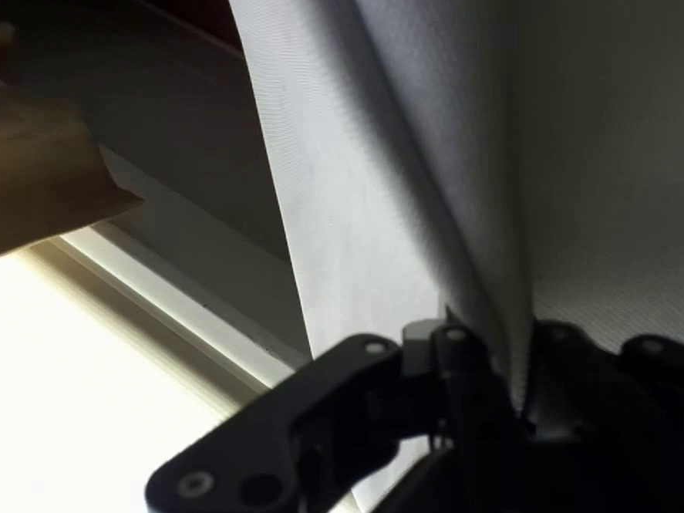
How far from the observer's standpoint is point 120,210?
2.333ft

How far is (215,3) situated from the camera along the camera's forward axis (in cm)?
141.9

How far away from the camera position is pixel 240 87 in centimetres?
130.9

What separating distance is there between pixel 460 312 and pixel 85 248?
675 millimetres

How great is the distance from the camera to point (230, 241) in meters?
0.773

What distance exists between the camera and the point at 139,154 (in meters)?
0.993

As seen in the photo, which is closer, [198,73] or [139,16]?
[198,73]

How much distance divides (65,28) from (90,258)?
2.944ft

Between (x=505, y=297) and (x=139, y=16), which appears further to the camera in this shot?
(x=139, y=16)

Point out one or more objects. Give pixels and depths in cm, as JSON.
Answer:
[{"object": "white fabric", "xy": [681, 207], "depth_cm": 17.7}]

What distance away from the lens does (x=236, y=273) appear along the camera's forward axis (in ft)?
2.367

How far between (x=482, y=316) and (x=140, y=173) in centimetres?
79.5

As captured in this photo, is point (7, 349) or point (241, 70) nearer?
point (7, 349)

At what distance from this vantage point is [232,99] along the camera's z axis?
1.251 meters

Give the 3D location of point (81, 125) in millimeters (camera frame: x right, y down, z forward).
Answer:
(-325, -164, 723)

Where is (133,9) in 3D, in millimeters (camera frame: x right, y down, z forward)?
(-556, -662, 1542)

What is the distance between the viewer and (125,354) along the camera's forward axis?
0.632m

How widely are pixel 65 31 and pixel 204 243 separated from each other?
2.938 feet
